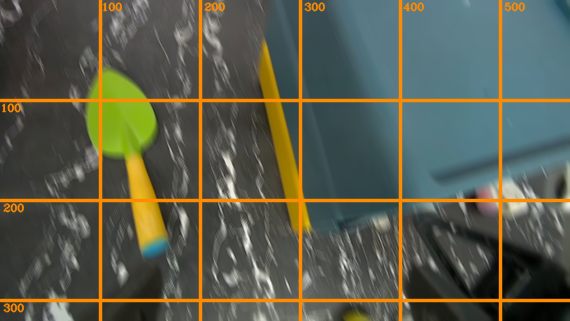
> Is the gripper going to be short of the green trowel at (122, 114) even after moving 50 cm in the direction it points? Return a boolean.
false
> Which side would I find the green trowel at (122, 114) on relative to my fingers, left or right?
left
